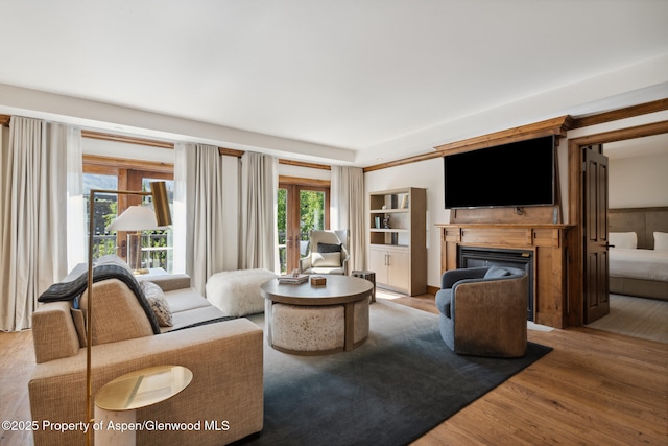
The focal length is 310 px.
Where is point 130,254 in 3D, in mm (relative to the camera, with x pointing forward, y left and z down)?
(4375, 2854, 440)

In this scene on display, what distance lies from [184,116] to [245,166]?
1.24 meters

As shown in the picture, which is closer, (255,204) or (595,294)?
(595,294)

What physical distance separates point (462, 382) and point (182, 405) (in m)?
1.91

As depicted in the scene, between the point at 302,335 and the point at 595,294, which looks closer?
the point at 302,335

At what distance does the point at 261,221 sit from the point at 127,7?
11.5 ft

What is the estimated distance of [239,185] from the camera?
16.8ft

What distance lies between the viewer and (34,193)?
3.57m

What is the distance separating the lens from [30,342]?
3205 mm

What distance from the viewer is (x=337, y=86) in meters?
3.18

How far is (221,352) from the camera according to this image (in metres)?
1.60

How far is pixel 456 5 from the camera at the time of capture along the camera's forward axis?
201 centimetres

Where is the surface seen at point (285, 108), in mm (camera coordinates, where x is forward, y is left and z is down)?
(3787, 591, -1397)

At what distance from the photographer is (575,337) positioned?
10.6 ft

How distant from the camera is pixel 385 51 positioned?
2.54 metres

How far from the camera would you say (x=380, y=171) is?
632 cm

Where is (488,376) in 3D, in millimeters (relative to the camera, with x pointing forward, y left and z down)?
(2414, -1203, 1190)

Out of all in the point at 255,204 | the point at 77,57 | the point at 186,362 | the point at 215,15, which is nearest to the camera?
the point at 186,362

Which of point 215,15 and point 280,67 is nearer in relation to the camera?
point 215,15

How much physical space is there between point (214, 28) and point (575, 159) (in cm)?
392

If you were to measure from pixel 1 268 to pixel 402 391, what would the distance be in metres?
4.39

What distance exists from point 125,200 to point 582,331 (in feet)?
19.5

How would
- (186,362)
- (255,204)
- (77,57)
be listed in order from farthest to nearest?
(255,204)
(77,57)
(186,362)
